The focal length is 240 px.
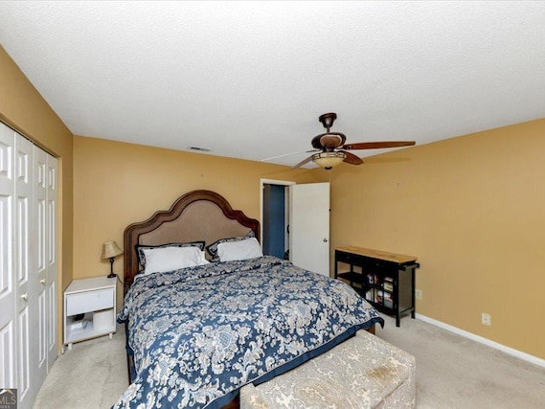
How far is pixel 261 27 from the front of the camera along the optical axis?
45.9 inches

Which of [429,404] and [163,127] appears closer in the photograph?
[429,404]

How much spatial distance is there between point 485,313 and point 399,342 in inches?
39.3

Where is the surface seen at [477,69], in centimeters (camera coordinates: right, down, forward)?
(129, -85, 158)

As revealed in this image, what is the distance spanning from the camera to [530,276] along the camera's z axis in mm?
2526

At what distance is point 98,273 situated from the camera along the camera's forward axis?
2.91m

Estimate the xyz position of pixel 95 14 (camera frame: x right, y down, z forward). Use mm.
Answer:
(-802, -855, 1052)

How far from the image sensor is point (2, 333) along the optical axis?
1.31 metres

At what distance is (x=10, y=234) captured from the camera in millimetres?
1403

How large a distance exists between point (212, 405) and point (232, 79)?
2042mm

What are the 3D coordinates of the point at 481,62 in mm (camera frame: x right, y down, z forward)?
(1254, -857, 1517)

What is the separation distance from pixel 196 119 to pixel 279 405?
2.35 metres

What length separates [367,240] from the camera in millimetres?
4036

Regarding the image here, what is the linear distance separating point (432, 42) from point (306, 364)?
2.21 m

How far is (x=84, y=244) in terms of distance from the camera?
2834mm

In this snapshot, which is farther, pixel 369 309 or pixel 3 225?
pixel 369 309

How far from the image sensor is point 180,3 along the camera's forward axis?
40.0 inches

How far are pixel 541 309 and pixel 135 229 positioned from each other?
177 inches

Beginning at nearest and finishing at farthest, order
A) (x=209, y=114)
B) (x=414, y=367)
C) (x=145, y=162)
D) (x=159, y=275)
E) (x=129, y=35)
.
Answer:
(x=129, y=35)
(x=414, y=367)
(x=209, y=114)
(x=159, y=275)
(x=145, y=162)

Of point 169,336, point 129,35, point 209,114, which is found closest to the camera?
point 129,35

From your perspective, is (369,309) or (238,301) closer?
(238,301)

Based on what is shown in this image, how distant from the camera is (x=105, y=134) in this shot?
277 cm

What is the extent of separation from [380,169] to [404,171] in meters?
0.37
